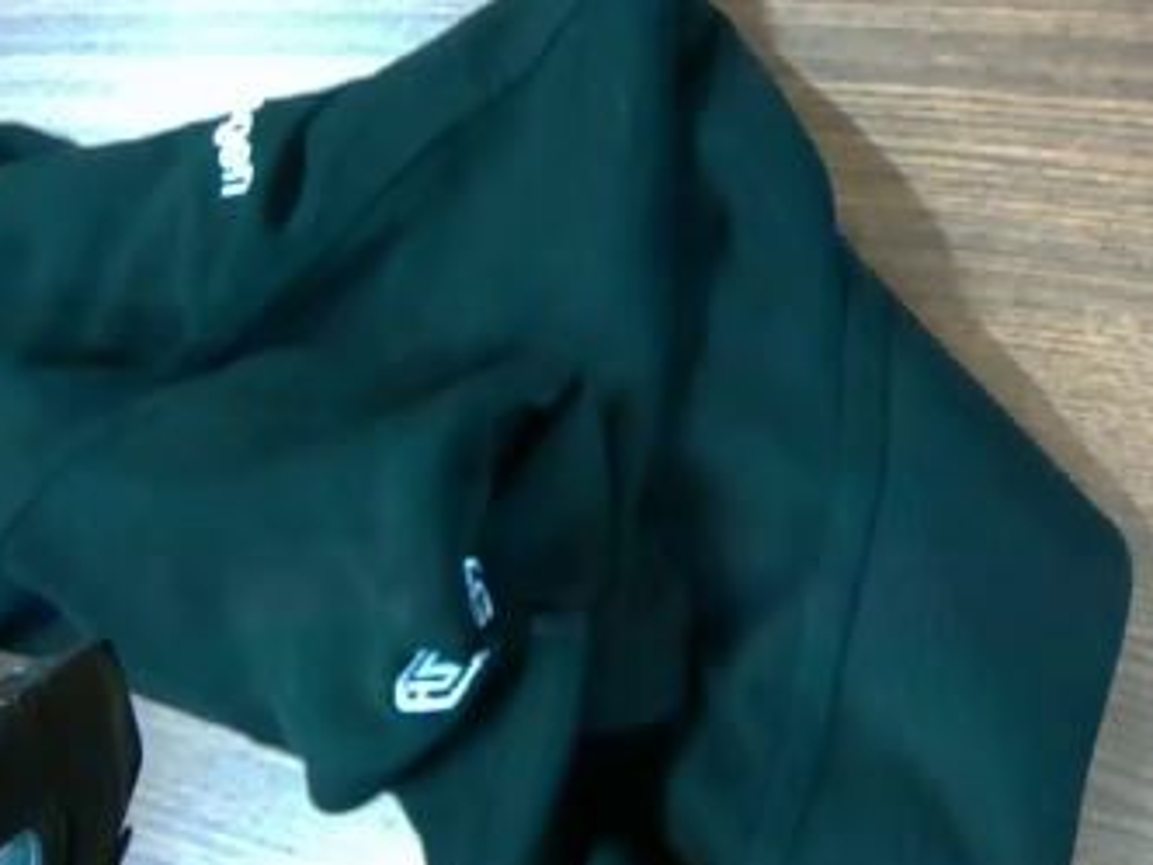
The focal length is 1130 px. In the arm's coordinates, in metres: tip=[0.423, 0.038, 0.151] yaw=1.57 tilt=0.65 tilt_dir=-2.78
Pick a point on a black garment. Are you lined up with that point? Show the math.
Black garment: at (557, 522)
Going straight down, the gripper lands at: (876, 581)
Error right in the picture ≈ -0.066 m
Error up in the picture ≈ 0.010 m
Picture right, in the arm's axes = (cos(yaw), sin(yaw)) = (cos(1.57), sin(1.57)) = (0.001, 1.000)
Picture up, in the arm's axes = (-sin(yaw), cos(yaw)) = (-1.000, 0.001)
Move = error right * picture right + error up * picture up = -0.066 * (0.001, 1.000) + 0.010 * (-1.000, 0.001) = (-0.010, -0.066) m
Target = tip + move = (0.423, 0.038) + (-0.010, -0.066) = (0.413, -0.028) m
Distance to move = sqrt((-0.010)^2 + (-0.066)^2) = 0.067 m
Lined up (within 0.02 m)? 0.067 >= 0.02, so no
